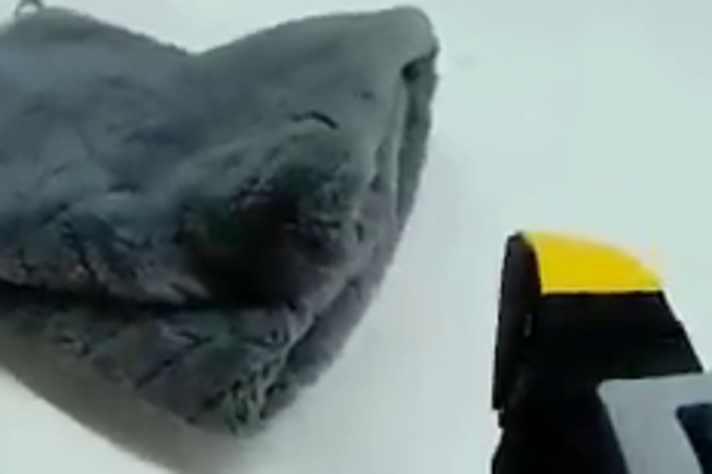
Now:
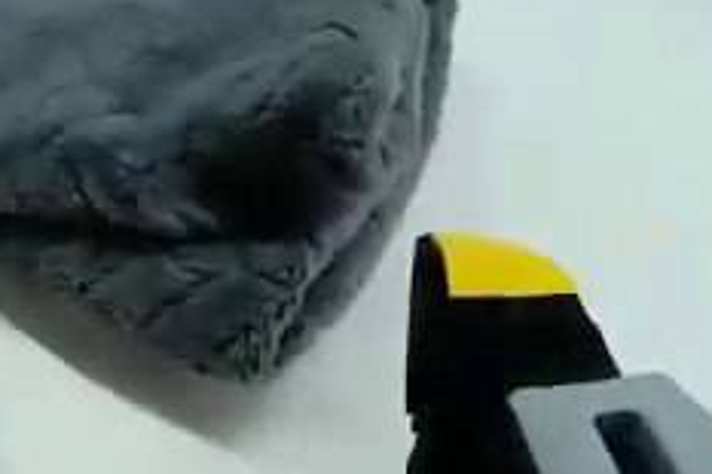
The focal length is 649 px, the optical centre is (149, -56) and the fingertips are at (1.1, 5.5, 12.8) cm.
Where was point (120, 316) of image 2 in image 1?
[120, 375]
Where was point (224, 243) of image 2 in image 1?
[215, 310]
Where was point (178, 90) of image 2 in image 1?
[171, 170]
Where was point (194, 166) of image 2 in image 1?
[188, 244]
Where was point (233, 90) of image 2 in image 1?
[222, 173]
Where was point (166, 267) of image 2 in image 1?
[162, 332]
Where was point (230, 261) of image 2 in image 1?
[220, 327]
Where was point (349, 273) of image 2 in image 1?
[328, 337]
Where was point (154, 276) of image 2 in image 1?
[151, 340]
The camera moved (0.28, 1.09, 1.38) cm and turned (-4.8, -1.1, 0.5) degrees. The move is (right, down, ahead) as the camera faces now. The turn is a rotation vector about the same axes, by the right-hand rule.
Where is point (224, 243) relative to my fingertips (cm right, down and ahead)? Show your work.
Match in image 1: (215, 310)
Lens distortion: too large to triangulate
Estimated depth ≈ 13.4 cm
Right of the camera ≈ 1.7 cm
Down from the camera ≈ 6.7 cm
From the fingertips = (right, down, depth) - fingertips = (1.7, 6.7, 13.4) - (1.1, 5.5, 12.8) = (0.6, 1.2, 0.6) cm
Between the fingers? maybe
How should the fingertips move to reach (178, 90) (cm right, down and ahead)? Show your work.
Match in image 1: (171, 170)
Lens distortion: too large to triangulate
Estimated depth ≈ 16.3 cm
Right of the camera = (x - centre x) × depth / focal length = (178 - 149) × 16.3 / 649 = 0.7 cm
Down from the camera = (y - centre y) × depth / focal length = (90 - (-56)) × 16.3 / 649 = 3.7 cm
From the fingertips = (right, down, depth) - fingertips = (0.7, 3.7, 16.3) - (1.1, 5.5, 12.8) = (-0.4, -1.8, 3.5) cm
Between the fingers? no
